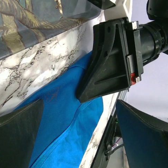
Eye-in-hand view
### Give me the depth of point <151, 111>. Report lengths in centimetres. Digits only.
75.3

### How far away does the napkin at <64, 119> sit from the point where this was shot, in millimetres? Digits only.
187

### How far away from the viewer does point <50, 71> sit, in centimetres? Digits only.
16.9

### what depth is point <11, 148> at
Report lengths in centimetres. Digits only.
9.2

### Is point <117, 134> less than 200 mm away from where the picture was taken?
No

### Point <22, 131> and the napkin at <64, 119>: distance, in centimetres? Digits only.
8.3

